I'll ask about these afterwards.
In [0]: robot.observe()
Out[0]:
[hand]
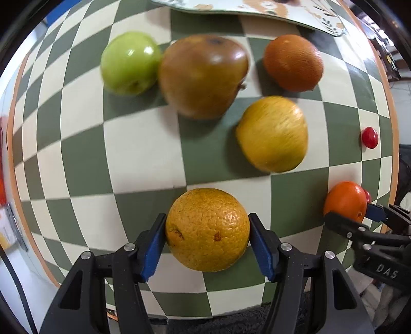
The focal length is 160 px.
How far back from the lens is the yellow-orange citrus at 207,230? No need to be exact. 82 millimeters.
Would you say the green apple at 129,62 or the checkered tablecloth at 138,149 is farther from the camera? The checkered tablecloth.
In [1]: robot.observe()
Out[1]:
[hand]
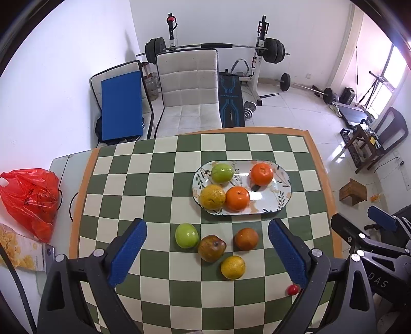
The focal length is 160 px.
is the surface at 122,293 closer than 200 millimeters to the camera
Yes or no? No.
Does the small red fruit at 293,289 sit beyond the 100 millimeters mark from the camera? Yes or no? Yes.
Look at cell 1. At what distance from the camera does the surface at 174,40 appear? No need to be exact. 1185 millimeters.
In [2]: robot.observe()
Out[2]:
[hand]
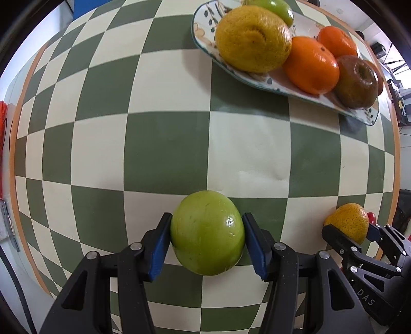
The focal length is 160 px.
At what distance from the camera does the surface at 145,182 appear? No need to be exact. 135 millimeters.
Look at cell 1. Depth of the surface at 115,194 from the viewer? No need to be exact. 424 millimeters.
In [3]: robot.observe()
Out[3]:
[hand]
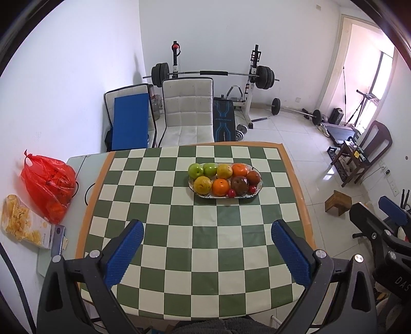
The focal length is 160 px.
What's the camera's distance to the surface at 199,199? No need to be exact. 545 millimeters.
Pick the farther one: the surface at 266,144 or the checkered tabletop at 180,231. The surface at 266,144.
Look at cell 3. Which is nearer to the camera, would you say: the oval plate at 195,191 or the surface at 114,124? The oval plate at 195,191.
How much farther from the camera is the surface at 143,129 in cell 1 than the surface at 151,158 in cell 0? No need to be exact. 824 millimeters.
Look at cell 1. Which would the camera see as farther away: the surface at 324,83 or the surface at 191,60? The surface at 324,83.
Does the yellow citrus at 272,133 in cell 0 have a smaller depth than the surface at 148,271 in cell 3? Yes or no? Yes.
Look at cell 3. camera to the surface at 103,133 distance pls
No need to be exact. 1049 millimeters.
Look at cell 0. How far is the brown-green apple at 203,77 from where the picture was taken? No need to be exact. 78 millimeters.
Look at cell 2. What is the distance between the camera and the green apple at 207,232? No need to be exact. 89 millimeters.
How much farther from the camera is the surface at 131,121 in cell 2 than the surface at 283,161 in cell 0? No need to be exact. 36 millimeters.
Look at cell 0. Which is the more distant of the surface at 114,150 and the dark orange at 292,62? The surface at 114,150.
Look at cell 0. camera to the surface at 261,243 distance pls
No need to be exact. 80 millimeters.
